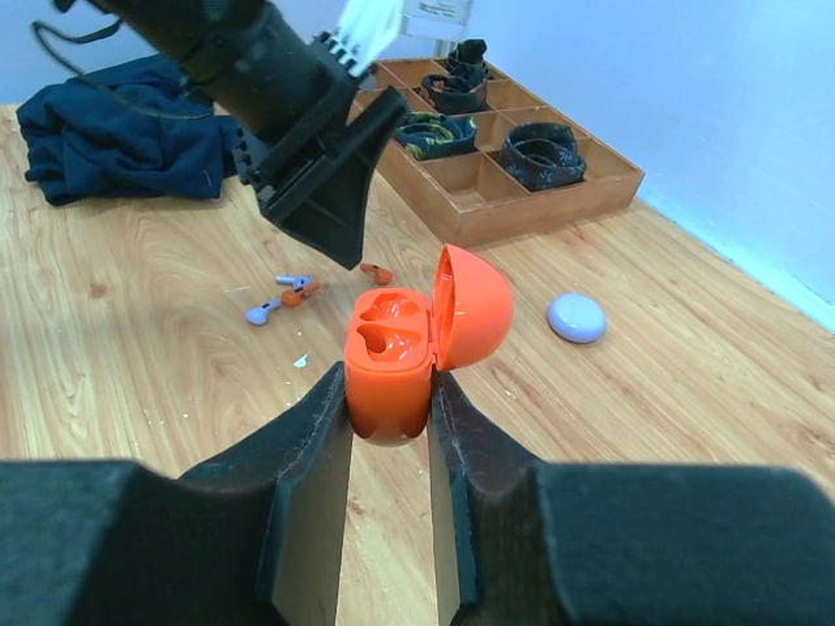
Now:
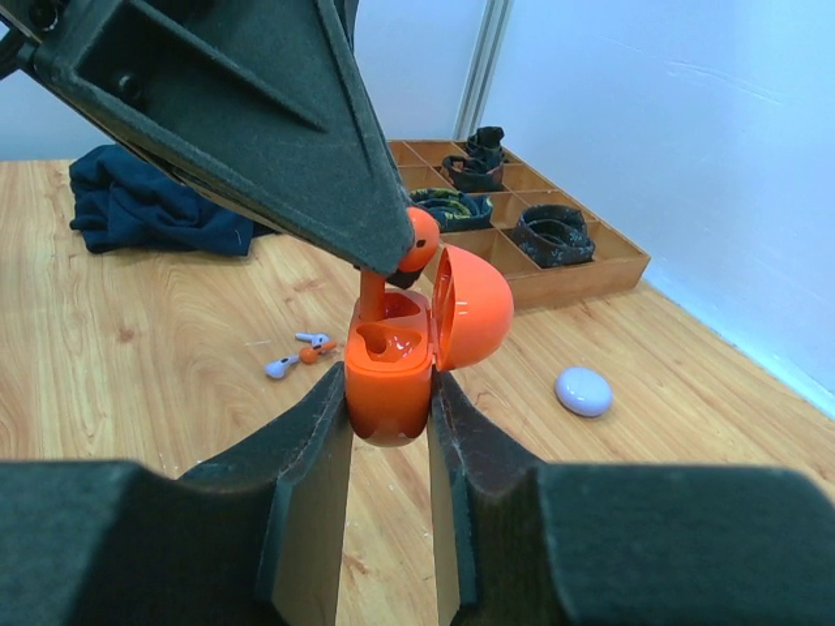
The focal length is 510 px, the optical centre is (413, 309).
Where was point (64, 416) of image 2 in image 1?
[41, 379]
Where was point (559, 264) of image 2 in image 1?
[548, 186]
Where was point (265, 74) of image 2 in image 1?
moved
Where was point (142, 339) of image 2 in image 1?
[116, 294]
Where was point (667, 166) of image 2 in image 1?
[662, 72]
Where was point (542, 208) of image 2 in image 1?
[529, 126]
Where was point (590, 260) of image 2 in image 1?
[581, 180]
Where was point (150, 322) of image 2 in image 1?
[122, 275]
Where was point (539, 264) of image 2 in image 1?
[527, 187]
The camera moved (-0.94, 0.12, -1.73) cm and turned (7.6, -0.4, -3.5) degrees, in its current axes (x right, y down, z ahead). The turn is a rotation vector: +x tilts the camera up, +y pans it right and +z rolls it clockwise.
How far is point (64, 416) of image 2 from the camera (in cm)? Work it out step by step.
In image 1: (41, 379)
Lens distortion: small
Corrected for the turn = (41, 379) rotated by (-7.6, 0.4, 3.5) degrees = (32, 426)
Disparity in x = 32 - 64 = -32 px
Pixels from centre = 32 - 413 = -381 px
Depth = (focal length * move right - pixels from centre * move ahead) / disparity = (510 * (-0.94) - (-381) * (-1.73)) / (-32) = (-479.4 - 659.13) / (-32) = -1138.53 / (-32) = 35.6 cm
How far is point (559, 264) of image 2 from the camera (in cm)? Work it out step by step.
In image 1: (548, 186)
Lens distortion: small
Corrected for the turn = (548, 186) rotated by (-7.6, 0.4, 3.5) degrees = (554, 264)
Disparity in x = 554 - 559 = -5 px, too small to triangulate
Depth by eye ~ 54.7 cm
